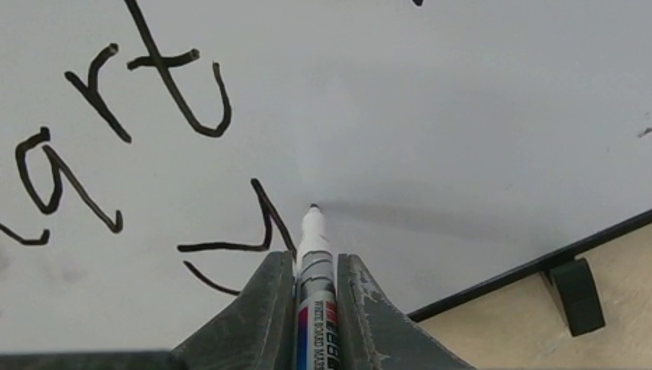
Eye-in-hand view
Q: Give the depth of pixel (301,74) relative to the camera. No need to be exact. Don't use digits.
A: One hundred seventy-eight millimetres.
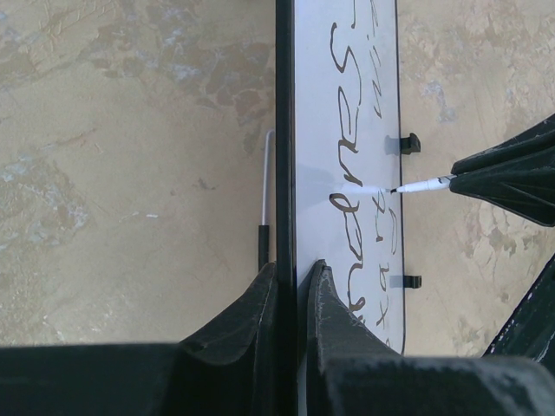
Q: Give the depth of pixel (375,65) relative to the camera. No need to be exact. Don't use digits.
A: Two hundred sixty-nine millimetres.
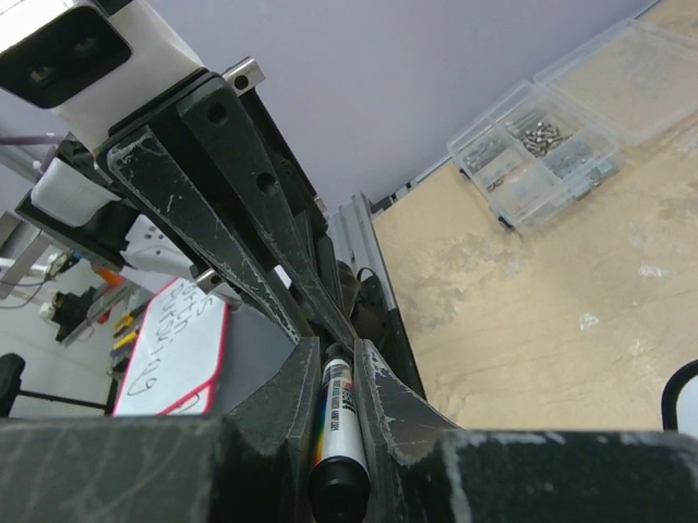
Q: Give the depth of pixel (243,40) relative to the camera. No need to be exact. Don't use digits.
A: Six hundred nine millimetres.
